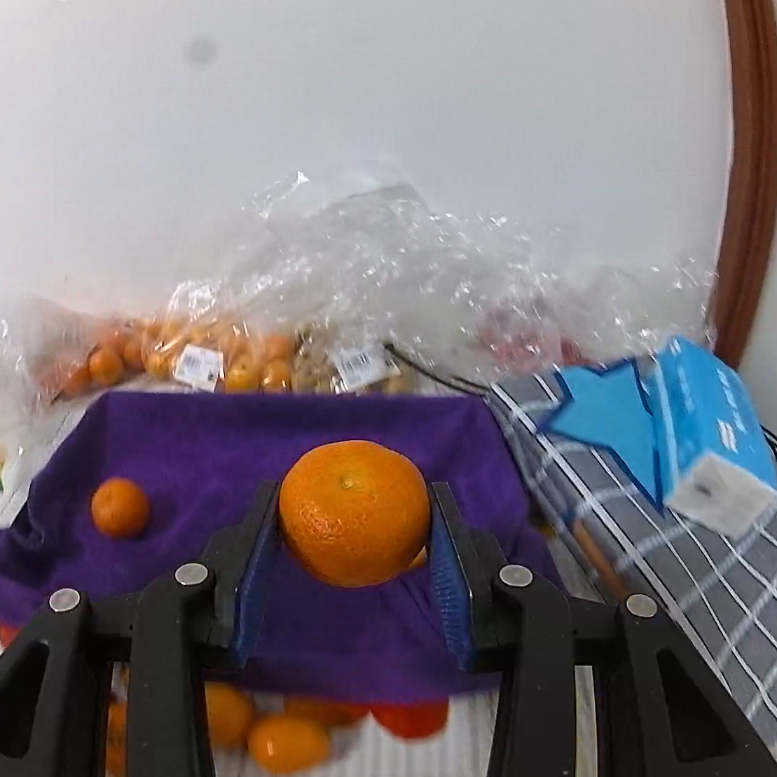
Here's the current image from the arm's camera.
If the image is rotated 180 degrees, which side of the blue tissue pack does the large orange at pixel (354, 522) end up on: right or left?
right
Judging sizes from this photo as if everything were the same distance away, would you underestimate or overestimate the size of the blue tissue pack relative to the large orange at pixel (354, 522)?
underestimate
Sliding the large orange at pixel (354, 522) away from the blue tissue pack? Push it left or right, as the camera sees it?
left
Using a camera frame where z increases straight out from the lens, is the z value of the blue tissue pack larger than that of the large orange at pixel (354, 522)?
yes
